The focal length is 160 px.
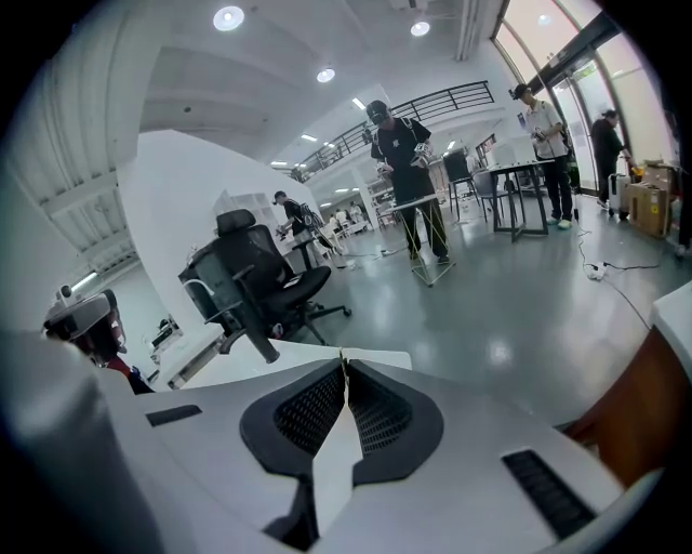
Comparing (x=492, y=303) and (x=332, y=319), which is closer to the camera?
(x=492, y=303)

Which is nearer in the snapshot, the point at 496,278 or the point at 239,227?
the point at 496,278

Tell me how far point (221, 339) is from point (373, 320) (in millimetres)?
1030

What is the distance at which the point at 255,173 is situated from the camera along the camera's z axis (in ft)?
9.47

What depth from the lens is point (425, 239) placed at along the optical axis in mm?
2327

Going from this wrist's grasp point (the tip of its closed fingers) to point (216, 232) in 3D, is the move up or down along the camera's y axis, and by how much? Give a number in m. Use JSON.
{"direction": "up", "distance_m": 0.501}

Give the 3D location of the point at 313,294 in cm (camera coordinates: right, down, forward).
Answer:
(-22.0, 10.7, 102.1)

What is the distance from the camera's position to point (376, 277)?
1.83 m

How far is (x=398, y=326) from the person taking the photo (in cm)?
102.1

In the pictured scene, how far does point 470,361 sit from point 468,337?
15.2cm

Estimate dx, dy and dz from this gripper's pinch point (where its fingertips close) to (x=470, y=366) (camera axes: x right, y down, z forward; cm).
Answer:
(56.5, 34.6, 47.1)

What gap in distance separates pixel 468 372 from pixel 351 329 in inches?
31.40

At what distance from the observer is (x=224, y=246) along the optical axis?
1060mm

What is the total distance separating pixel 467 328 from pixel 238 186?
3809 mm

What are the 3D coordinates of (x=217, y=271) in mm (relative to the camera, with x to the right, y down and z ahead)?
(-1038, -57, 1102)

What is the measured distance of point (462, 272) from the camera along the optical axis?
1.21 meters

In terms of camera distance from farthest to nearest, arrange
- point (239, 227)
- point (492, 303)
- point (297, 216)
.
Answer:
1. point (297, 216)
2. point (239, 227)
3. point (492, 303)

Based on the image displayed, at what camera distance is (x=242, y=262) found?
1121 mm

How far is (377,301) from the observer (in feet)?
4.53

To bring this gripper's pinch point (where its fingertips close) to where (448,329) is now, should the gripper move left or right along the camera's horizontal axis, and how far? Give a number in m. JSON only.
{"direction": "right", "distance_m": 0.579}

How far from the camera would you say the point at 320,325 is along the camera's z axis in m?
1.39

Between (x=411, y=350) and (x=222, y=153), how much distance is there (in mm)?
4165

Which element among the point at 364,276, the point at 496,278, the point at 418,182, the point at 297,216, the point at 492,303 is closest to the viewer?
the point at 492,303

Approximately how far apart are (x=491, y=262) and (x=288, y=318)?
1.88 meters

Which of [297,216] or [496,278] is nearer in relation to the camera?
[496,278]

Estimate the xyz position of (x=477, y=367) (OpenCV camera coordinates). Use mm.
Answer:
(579, 398, 556)

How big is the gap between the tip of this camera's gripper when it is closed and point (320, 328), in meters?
1.31
